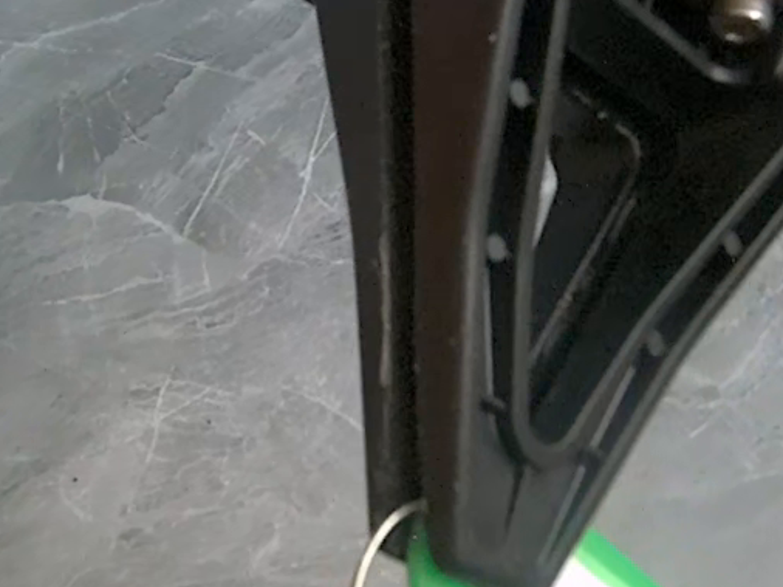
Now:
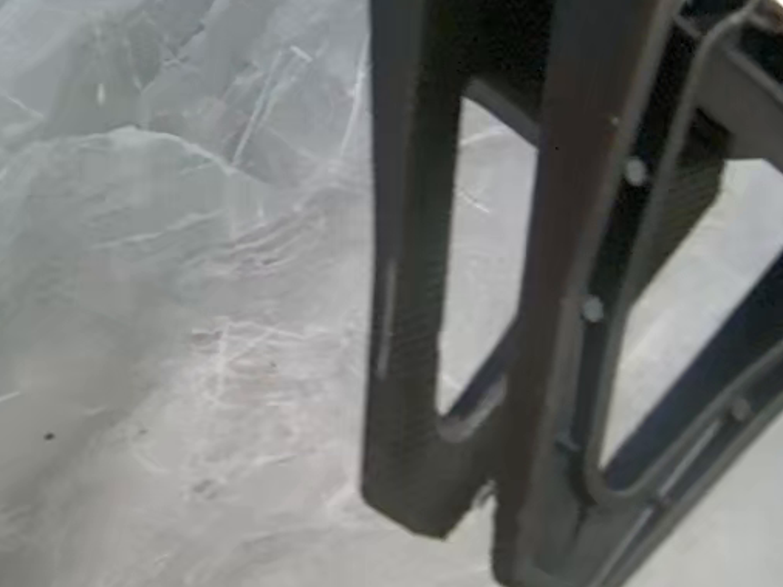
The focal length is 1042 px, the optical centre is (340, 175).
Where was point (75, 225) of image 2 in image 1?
[24, 283]
